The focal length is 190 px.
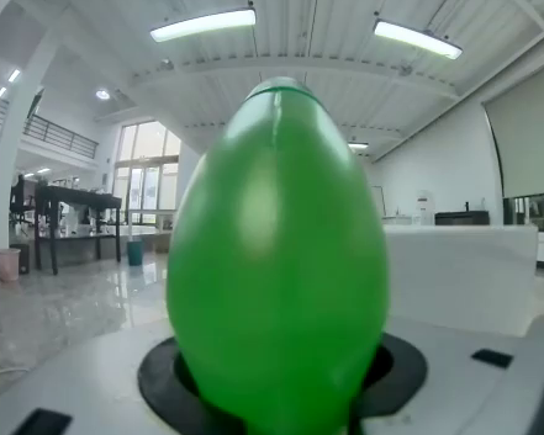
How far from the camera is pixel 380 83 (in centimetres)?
254.2

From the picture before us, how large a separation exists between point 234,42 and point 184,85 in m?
1.425

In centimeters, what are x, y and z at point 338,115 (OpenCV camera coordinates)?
(153.2, -237.5, 382.0)

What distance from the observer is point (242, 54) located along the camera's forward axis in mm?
2253

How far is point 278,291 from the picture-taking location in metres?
0.081

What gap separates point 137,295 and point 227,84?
11.489ft

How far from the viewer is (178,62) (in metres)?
2.286

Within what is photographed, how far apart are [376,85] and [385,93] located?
0.319 meters

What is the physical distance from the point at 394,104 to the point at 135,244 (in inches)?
206.81

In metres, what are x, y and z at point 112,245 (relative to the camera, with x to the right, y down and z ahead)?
(-2.522, 0.469, 2.462)

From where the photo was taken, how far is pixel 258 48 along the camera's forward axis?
7.000 feet

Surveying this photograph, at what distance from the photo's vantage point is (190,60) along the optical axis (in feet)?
7.542

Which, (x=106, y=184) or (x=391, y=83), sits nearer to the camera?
(x=391, y=83)

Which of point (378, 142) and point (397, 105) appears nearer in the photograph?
point (397, 105)

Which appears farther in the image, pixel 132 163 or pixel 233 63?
pixel 132 163

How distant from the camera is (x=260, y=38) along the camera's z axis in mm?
1956

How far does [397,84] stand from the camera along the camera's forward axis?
246.6 centimetres

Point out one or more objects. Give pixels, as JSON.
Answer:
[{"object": "bottle", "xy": [279, 276]}]
